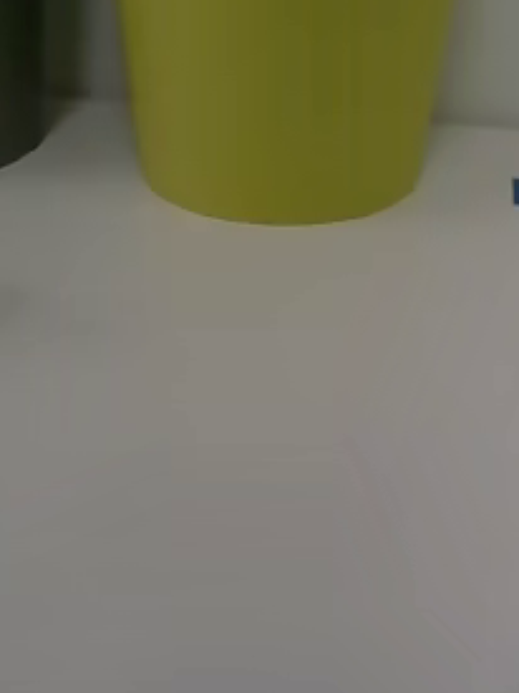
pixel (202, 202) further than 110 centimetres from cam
No
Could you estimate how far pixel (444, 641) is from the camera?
27.6 centimetres
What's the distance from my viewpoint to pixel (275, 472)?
33.7 centimetres
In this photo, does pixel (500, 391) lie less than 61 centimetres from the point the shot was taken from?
Yes
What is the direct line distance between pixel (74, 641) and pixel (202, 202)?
27.7 centimetres
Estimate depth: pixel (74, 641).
27.5 centimetres
